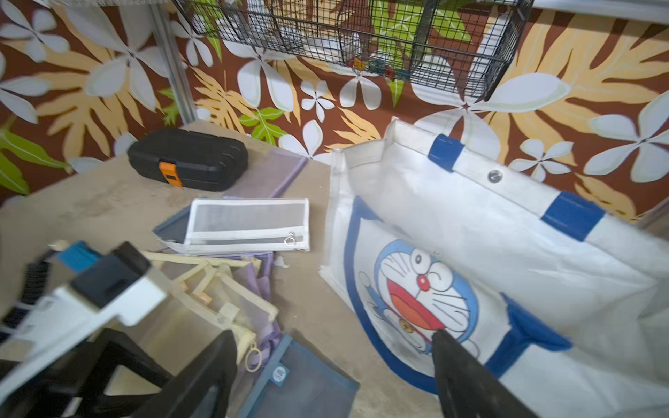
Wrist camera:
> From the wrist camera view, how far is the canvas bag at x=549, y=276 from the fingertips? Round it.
0.26 m.
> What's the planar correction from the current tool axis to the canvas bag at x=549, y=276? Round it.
Right by 0.22 m, then down by 0.07 m.
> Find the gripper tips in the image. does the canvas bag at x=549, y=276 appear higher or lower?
Higher.
